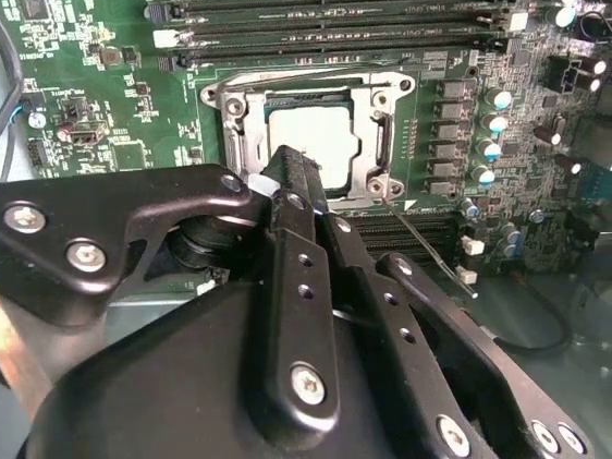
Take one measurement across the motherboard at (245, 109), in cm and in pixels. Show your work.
Actual span ≈ 29.0 cm
Endpoints: (22, 109), (596, 109)
Apparent span = 596 − 22 = 574 px
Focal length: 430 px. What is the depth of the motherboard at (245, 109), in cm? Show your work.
Distance = focal length × actual span / apparent span = 430 × 29.0 / 574 = 21.7 cm
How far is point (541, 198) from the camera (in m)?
0.241
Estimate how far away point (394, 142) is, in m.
0.225
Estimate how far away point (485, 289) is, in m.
0.257
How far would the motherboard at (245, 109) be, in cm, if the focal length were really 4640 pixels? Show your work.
Distance = focal length × actual span / apparent span = 4640 × 29.0 / 574 = 234.4 cm
